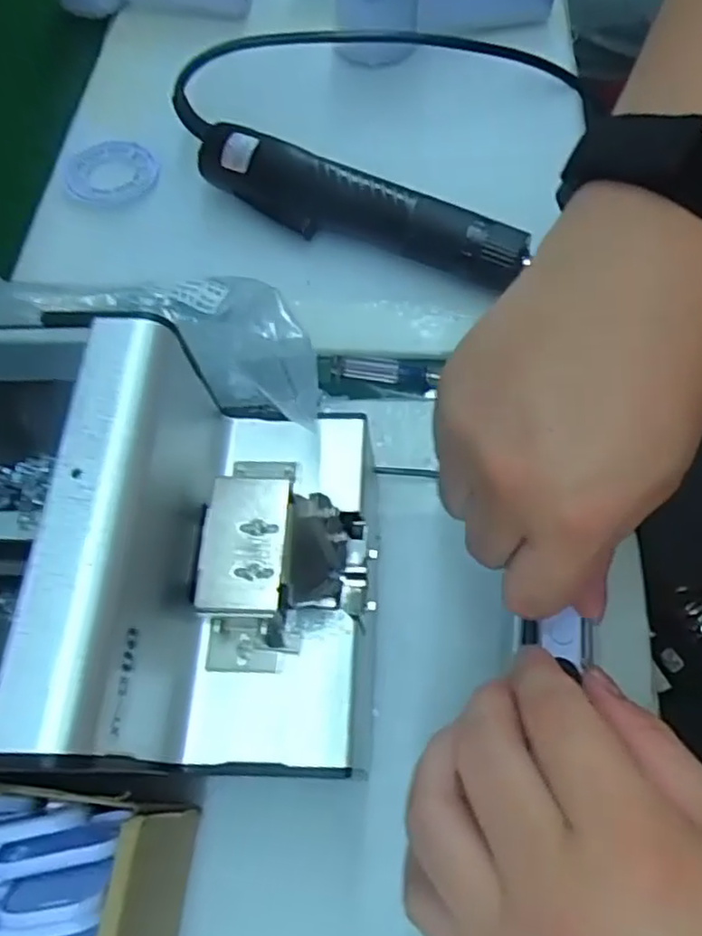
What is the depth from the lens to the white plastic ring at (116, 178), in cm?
44.0
